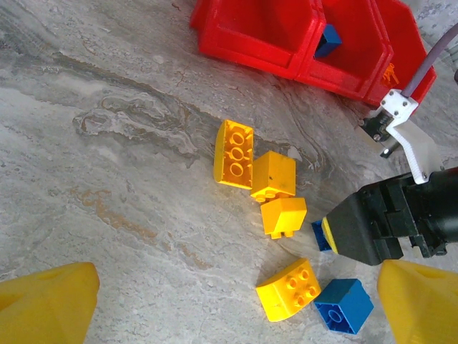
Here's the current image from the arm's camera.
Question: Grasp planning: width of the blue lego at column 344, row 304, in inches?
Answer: 1.9

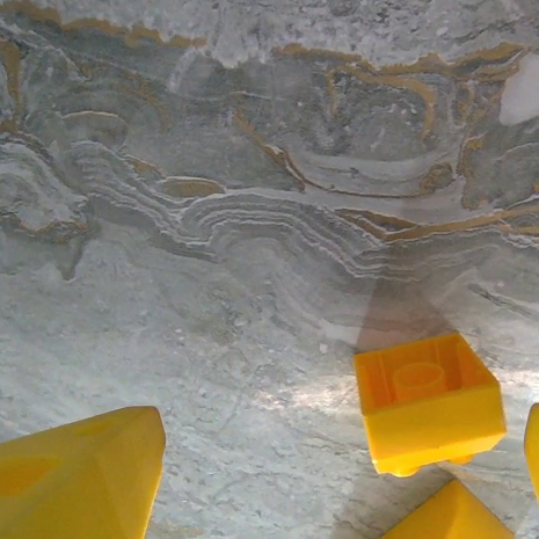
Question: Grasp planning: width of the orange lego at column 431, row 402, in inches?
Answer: 1.2

